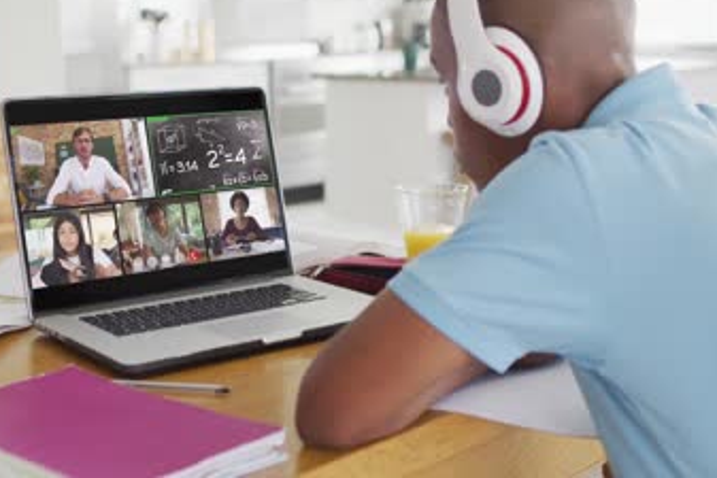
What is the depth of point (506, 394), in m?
1.096
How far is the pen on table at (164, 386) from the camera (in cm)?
110.2
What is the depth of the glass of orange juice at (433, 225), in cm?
154.9
